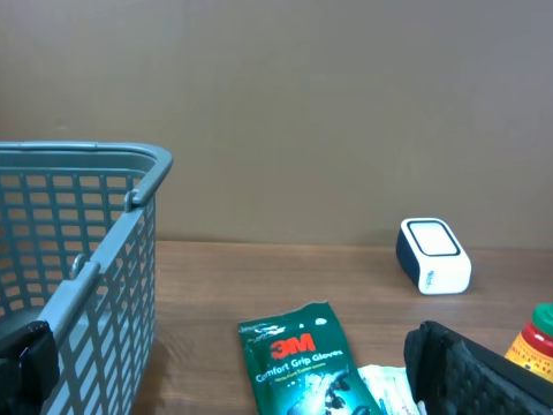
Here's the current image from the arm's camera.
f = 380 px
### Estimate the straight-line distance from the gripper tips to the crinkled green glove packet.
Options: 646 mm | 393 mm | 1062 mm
393 mm

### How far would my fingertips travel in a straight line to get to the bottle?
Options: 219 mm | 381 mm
381 mm

